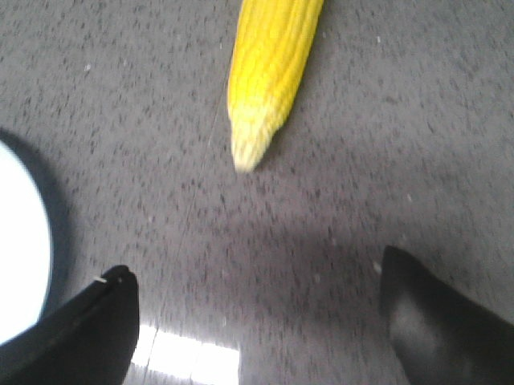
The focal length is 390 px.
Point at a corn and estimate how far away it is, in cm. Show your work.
Location: (275, 28)
Endpoints: (230, 73), (296, 89)
Span in the image = sqrt((296 - 230)**2 + (89 - 73)**2) = 68 px
Physical span ~ 4.2 cm
Distance from the camera = focal length * physical span / span in the image = 390 * 4.2 / 68 = 24.1 cm
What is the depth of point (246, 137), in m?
0.233
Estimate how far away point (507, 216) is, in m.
0.256
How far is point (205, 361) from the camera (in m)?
0.238
